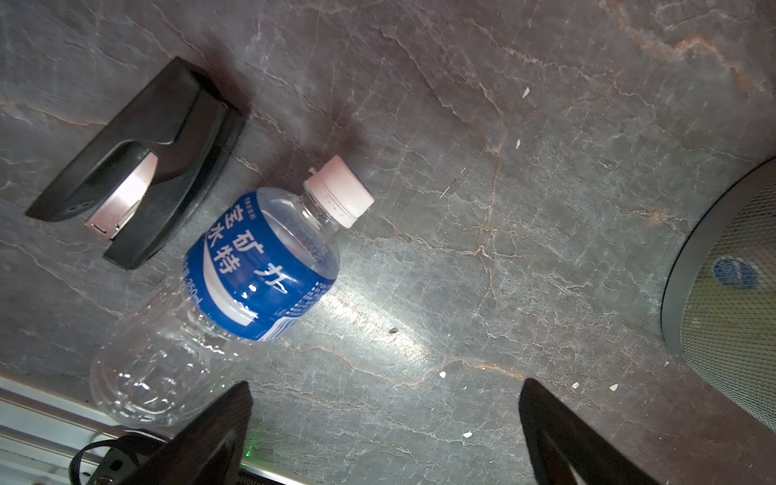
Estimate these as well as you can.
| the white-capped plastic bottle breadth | 5.5 centimeters |
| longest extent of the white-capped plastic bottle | 15.5 centimeters |
